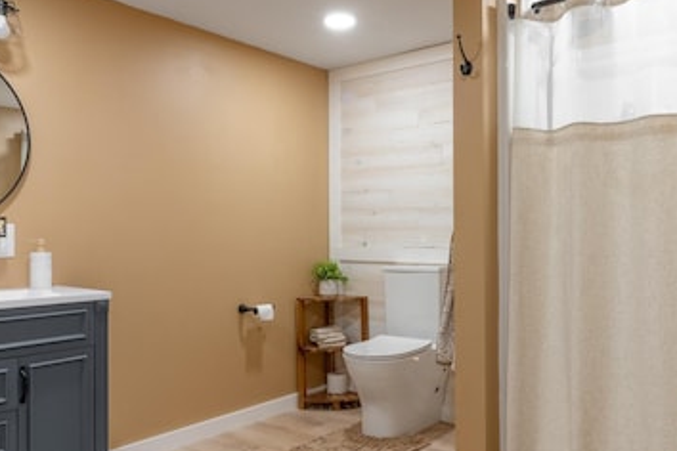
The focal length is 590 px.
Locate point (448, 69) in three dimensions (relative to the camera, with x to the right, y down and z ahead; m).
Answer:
(0.71, -0.99, 3.77)

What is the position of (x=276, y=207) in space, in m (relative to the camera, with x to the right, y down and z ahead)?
(-0.41, -0.12, 3.98)

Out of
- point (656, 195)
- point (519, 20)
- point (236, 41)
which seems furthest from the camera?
point (236, 41)

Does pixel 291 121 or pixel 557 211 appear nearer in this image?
pixel 557 211

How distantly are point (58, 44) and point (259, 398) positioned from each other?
2337mm

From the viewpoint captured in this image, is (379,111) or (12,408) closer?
(12,408)

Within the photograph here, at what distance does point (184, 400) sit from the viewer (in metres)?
3.34

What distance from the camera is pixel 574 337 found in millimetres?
2226

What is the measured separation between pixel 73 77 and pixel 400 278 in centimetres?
217

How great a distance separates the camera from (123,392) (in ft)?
10.0

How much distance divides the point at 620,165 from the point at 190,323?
7.90 feet

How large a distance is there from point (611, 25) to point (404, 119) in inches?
72.2

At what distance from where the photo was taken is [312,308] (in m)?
4.20

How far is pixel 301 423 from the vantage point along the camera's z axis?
12.2 ft

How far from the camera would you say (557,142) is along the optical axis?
2332 mm

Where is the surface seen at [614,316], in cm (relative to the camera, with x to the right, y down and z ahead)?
(104, 34, 216)

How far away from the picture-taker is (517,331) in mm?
2373

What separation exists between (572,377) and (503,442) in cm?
44

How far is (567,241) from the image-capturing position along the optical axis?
7.53 ft

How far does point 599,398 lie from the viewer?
219cm

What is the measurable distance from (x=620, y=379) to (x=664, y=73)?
113 cm

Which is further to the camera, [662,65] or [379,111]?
[379,111]

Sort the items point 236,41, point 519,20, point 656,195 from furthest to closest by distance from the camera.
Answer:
point 236,41 → point 519,20 → point 656,195
